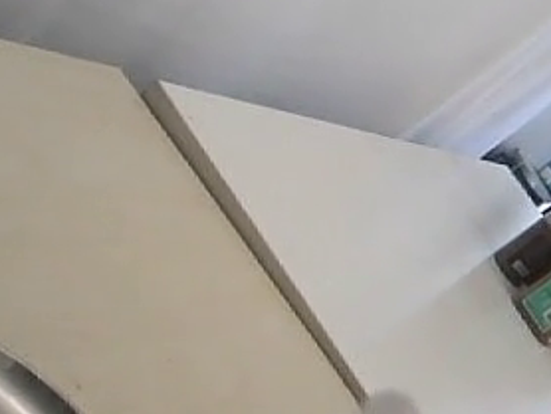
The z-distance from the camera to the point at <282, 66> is 117 cm.
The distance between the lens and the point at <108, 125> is 84 cm.
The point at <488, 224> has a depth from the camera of 159 cm.
